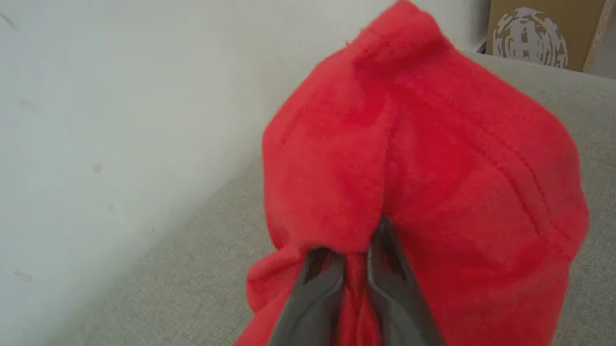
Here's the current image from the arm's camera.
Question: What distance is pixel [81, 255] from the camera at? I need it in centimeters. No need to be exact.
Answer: 45 centimeters, roughly.

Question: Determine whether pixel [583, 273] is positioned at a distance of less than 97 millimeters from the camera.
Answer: no

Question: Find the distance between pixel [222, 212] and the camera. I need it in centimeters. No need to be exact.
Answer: Close to 38 centimeters.

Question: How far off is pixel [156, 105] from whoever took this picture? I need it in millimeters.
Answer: Close to 443 millimeters.

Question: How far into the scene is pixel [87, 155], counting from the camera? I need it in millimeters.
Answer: 415 millimeters, roughly.

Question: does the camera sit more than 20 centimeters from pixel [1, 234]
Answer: yes

